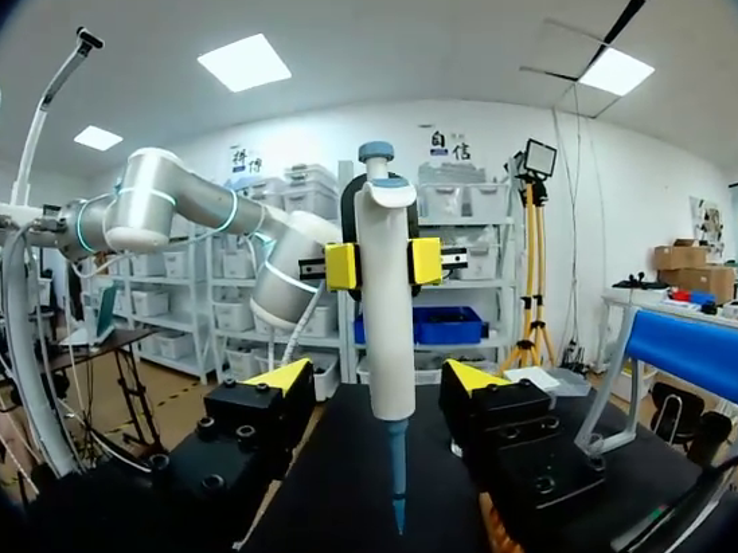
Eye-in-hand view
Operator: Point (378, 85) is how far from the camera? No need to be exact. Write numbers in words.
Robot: Two hundred seven centimetres
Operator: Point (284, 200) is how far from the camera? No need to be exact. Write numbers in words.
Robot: Two hundred centimetres
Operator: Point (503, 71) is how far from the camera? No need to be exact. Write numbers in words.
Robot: One hundred sixty-eight centimetres
